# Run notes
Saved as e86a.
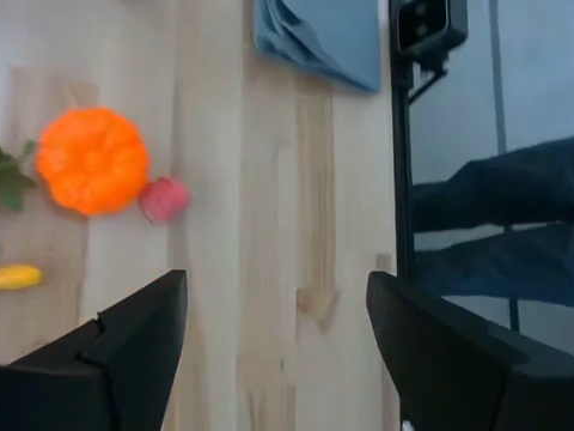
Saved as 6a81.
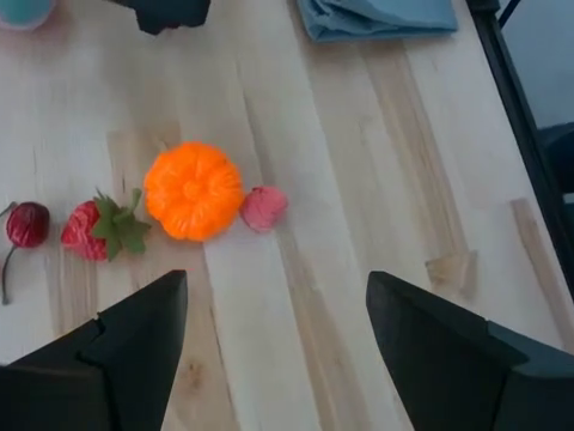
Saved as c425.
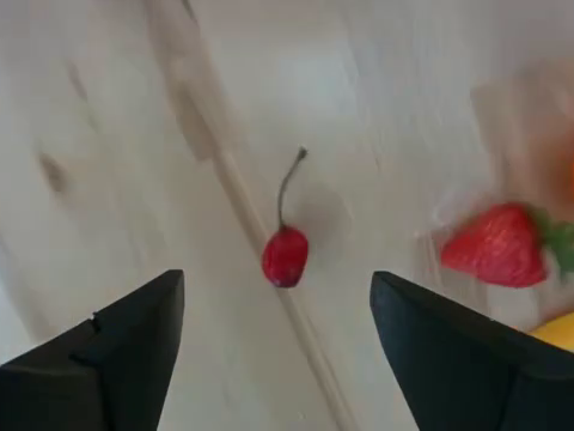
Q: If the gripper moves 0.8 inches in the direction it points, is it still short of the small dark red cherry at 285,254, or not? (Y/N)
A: Y.
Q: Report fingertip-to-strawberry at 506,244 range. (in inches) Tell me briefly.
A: Distance from the fingertips to the strawberry at 506,244: 3.5 inches.
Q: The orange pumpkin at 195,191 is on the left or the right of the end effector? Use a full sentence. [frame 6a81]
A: Measured against the claw, the orange pumpkin at 195,191 lies left.
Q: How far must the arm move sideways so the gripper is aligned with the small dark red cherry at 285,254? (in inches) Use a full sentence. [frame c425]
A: Relative to the jaws, the side-to-side position of the small dark red cherry at 285,254 is 0.3 inches right.
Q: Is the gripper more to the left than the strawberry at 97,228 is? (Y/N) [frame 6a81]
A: N.
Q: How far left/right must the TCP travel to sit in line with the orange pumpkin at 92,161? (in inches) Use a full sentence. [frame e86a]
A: The left-right offset of the orange pumpkin at 92,161 with respect to the end effector is 3.1 inches left.
